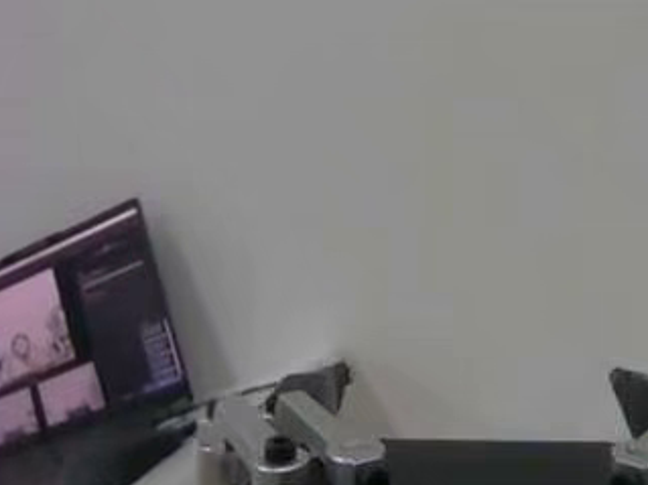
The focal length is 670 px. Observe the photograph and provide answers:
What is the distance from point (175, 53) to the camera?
32.42 inches

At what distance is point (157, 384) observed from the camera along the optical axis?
0.86m

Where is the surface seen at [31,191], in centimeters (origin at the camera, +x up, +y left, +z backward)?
(6.7, 36.6, -94.0)

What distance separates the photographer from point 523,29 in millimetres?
650

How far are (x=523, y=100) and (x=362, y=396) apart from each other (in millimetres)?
384

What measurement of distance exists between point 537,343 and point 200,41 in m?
0.52

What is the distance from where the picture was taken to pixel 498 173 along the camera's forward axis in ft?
2.25

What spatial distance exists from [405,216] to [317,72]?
188 mm

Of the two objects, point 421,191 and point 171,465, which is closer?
point 171,465

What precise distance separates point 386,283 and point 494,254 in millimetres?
128

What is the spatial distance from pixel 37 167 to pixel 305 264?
1.261 feet

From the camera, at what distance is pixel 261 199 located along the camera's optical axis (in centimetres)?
80.7

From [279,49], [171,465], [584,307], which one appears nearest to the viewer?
[171,465]

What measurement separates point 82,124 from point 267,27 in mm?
278

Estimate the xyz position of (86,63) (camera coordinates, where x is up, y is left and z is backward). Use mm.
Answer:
(219, 284, -877)

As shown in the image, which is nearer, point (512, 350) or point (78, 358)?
point (512, 350)

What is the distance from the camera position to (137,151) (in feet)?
2.84

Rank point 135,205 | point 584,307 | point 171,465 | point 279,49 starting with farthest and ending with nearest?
point 135,205, point 279,49, point 584,307, point 171,465

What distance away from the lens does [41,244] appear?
93.1cm

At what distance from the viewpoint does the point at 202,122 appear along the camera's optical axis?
82.4cm

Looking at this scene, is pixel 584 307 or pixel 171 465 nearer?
pixel 171 465

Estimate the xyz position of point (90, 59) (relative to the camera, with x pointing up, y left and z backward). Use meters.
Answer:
(0.224, 0.278, -0.873)

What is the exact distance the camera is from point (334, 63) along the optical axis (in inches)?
29.28
